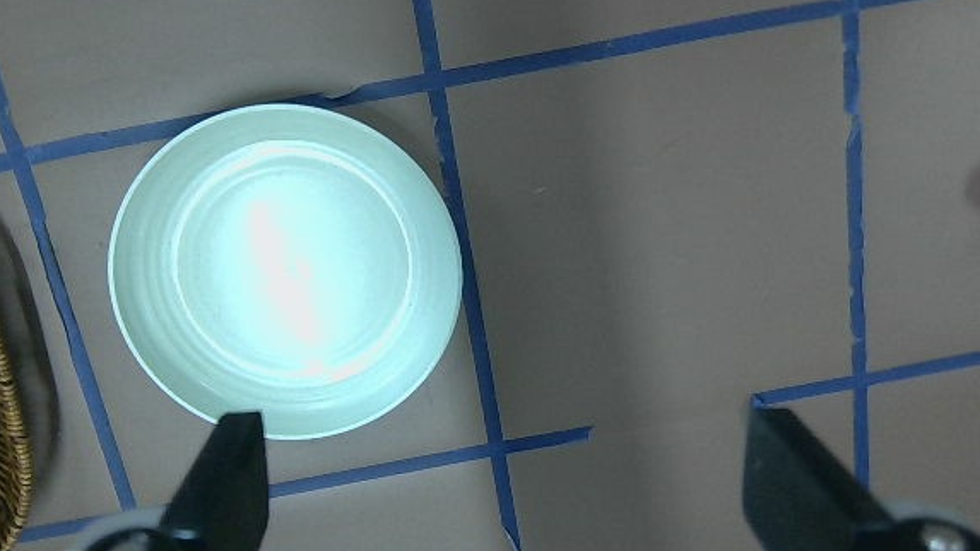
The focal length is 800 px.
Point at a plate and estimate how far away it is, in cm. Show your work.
Position in the image: (286, 279)
Endpoints: (108, 271), (460, 271)
Size in pixels = 460 − 108 = 352 px
Physical size ≈ 19.8 cm
Distance = focal length × physical size / size in pixels = 800 × 19.8 / 352 = 45.0 cm
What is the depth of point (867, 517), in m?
0.11
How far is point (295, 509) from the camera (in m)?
0.52
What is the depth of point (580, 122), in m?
0.46
